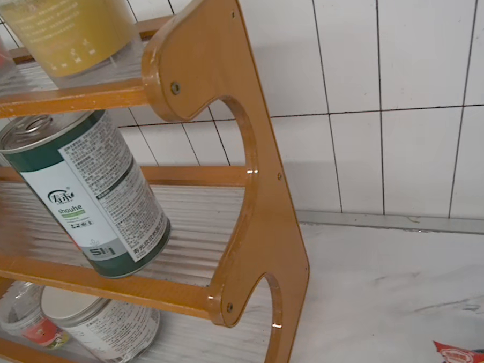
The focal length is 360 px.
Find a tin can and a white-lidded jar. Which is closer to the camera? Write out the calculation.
Tin can: pixel (69, 154), depth ≈ 23.3 cm
White-lidded jar: pixel (112, 326), depth ≈ 37.2 cm
Compare the depths: 23.3 < 37.2
Answer: tin can
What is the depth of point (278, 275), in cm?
34.1
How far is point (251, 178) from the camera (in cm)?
28.9
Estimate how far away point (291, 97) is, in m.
0.43
